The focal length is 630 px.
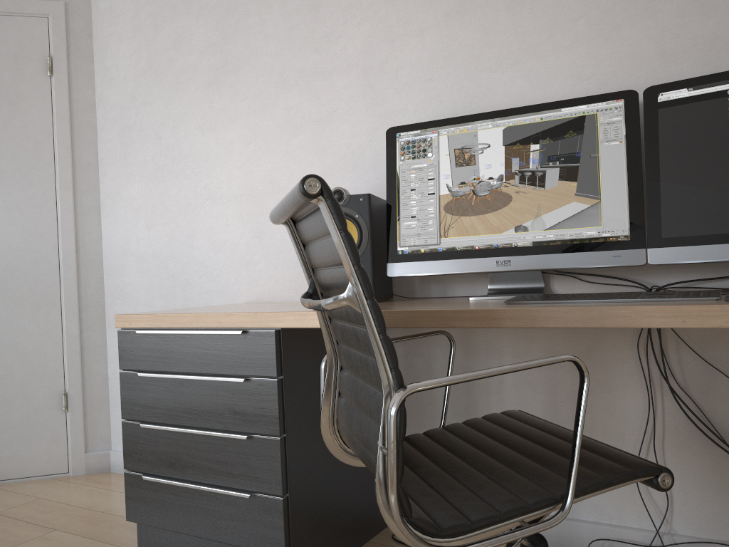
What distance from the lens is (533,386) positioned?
6.21 feet

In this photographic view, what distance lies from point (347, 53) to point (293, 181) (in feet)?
1.61

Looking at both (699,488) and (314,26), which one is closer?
(699,488)

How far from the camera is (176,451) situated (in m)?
1.82

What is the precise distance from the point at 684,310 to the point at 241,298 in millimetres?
1692

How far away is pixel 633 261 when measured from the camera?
161cm

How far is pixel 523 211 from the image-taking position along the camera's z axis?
174 centimetres

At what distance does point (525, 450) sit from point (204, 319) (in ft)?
3.07

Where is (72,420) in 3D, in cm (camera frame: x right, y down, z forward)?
(-131, 66, 283)

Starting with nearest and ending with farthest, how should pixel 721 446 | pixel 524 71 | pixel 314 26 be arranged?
pixel 721 446 → pixel 524 71 → pixel 314 26

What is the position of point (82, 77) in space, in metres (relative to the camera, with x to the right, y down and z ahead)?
(-1.28, -0.89, 2.87)

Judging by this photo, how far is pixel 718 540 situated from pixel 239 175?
1.95m

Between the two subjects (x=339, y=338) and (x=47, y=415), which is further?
(x=47, y=415)

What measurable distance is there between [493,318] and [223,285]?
1446 millimetres

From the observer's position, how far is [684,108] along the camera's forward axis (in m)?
1.57

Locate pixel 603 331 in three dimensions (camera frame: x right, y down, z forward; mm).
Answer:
(677, 164, 1788)

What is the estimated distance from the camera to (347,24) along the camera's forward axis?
7.20ft

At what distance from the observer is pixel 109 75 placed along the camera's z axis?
2.83m

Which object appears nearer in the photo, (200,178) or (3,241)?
(200,178)

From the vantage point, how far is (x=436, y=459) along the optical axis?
1.32 m

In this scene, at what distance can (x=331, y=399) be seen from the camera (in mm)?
1425

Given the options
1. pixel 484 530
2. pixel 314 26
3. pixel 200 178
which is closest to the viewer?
pixel 484 530

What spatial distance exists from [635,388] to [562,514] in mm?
856
